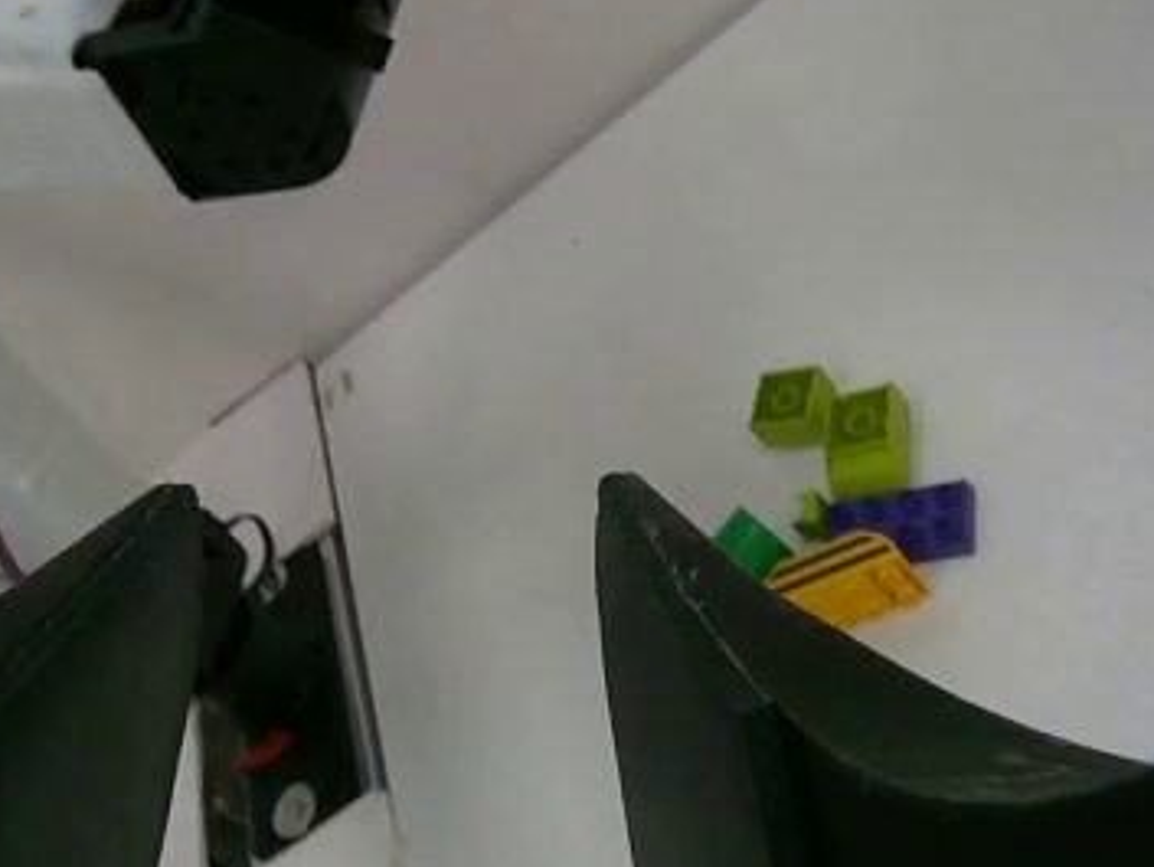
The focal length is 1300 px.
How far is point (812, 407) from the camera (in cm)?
59.3
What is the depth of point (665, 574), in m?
0.11
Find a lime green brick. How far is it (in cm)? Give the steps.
Pixel: (871, 423)
Edge pixels: (869, 390), (869, 495)
Size in the image = 495 - 390 = 105 px
Actual size: about 4.7 cm
Depth = focal length * actual size / size in the image = 1300 * 4.7 / 105 = 58.2 cm
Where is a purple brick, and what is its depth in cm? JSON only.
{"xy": [930, 521], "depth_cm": 52.7}
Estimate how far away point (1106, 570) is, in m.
0.48
